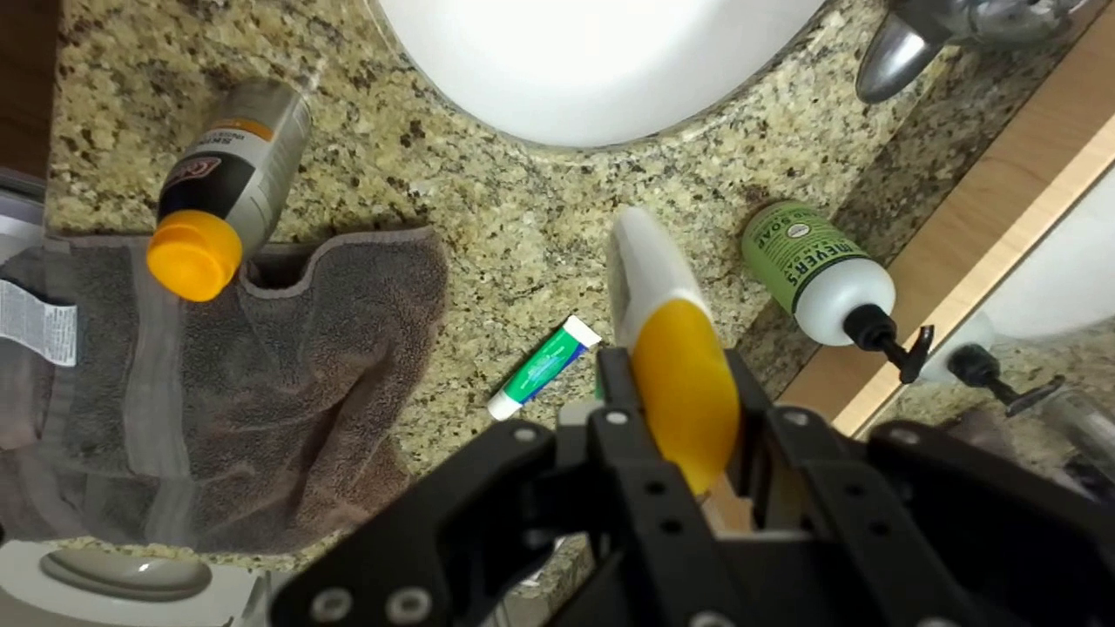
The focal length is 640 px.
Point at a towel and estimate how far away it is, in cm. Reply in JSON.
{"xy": [214, 449], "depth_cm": 51.4}
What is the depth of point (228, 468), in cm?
52.5
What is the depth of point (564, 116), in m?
0.456
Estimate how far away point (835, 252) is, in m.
0.442
